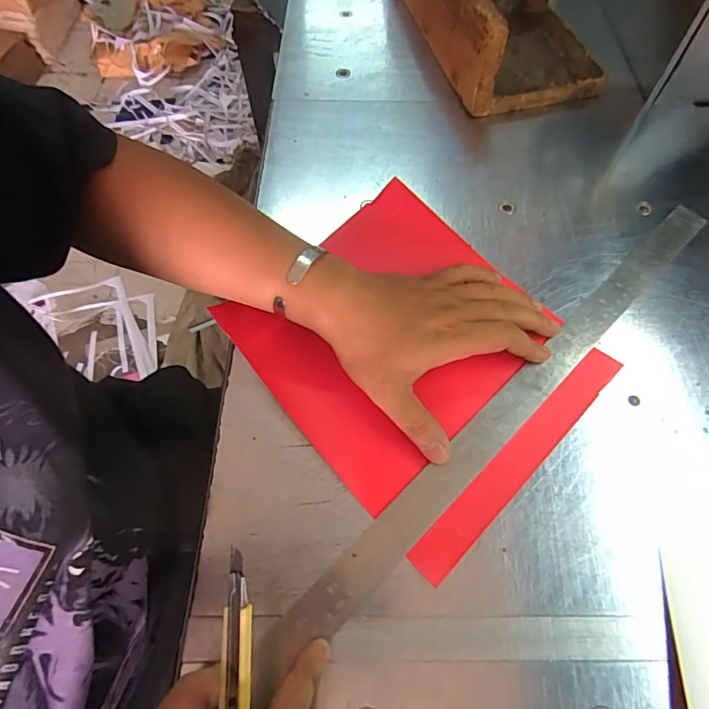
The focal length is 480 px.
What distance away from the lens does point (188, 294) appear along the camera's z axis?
3.540 feet

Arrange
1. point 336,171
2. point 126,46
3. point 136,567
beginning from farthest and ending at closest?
point 126,46
point 336,171
point 136,567

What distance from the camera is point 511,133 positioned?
0.487m

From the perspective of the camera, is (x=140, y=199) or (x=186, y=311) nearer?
(x=140, y=199)

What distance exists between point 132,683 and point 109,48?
1.896m

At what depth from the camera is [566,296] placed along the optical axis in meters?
0.401

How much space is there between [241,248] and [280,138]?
0.703 feet

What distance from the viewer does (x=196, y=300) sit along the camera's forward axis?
973mm

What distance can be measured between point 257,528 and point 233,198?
0.774ft

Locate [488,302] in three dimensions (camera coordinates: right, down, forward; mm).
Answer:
(106, -44, 367)

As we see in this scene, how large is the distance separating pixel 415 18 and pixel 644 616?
2.153 ft

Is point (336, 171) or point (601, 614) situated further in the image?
point (336, 171)

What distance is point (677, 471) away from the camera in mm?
345

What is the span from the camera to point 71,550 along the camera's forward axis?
0.844 ft

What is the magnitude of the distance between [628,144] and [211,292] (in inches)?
19.40

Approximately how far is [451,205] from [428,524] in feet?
0.940

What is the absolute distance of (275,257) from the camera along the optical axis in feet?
1.122

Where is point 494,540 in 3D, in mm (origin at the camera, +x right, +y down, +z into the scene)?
(94, 121, 331)

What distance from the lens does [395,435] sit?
1.177 ft

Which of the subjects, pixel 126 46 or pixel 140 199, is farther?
pixel 126 46

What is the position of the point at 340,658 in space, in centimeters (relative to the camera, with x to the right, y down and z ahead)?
(-0.8, 17.9, 31.1)

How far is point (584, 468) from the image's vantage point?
13.66 inches

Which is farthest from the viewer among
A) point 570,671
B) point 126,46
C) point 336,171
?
point 126,46
